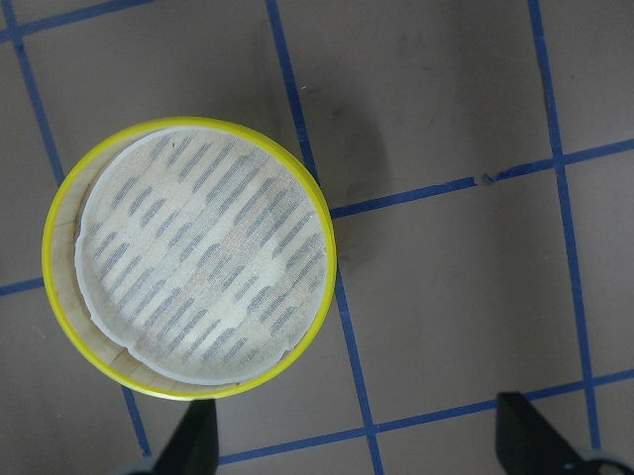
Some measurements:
i need the depth for the spot at (280,224)
a) 171 mm
b) 367 mm
c) 788 mm
Answer: b
How long would a straight line from the spot at (137,115) to the spot at (254,325) be?
a) 126 mm
b) 233 mm
Answer: b
camera to the spot at (254,325) distance pls
a) 383 mm
b) 174 mm
Answer: a
Answer this for the image: the spot at (505,302) closer to the camera than the spot at (228,223)?
a) No
b) Yes
Answer: a
How far is the spot at (137,115) from me, looking through this camera?
a) 1869 mm
b) 907 mm
c) 440 mm
Answer: c
Checking: how far is the spot at (509,336) from my camera right now?
a) 887 mm
b) 479 mm
Answer: b
